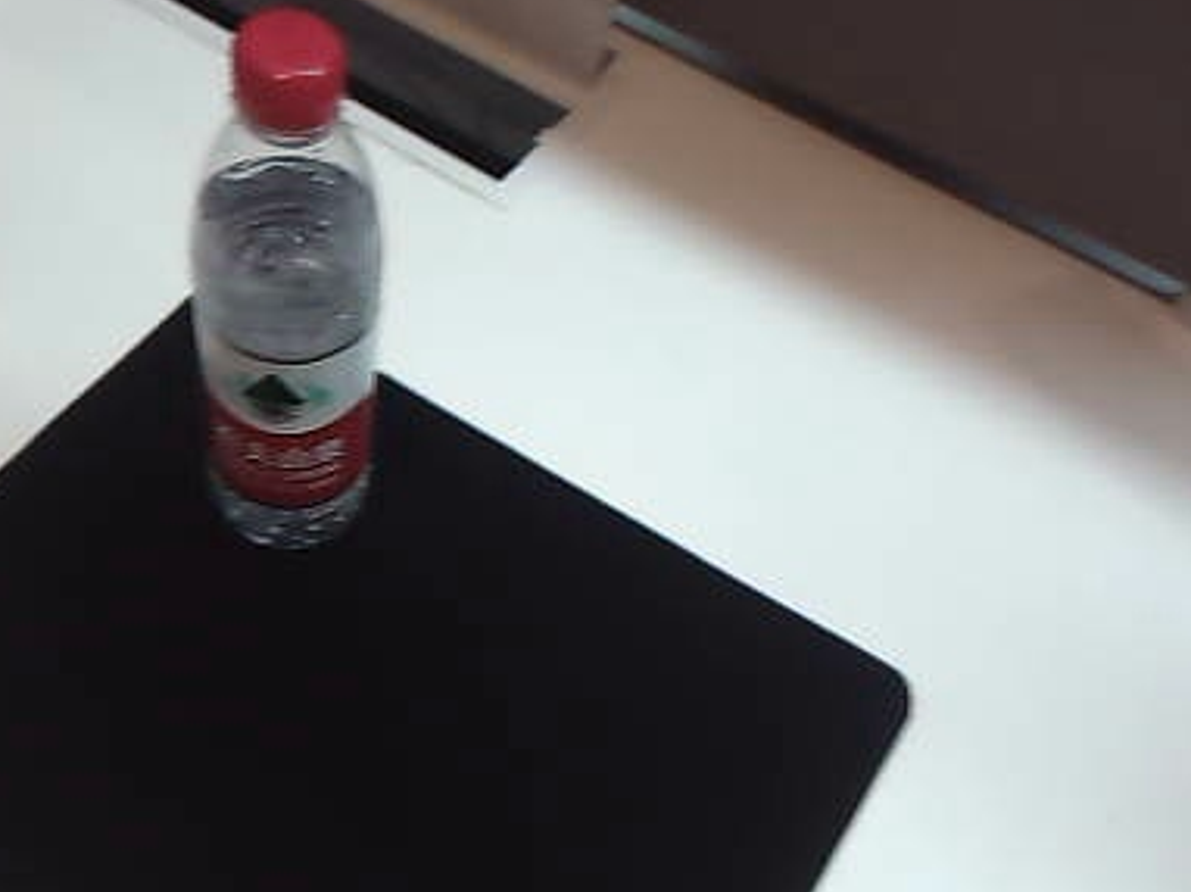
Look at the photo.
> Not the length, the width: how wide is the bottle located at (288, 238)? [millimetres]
~59 millimeters
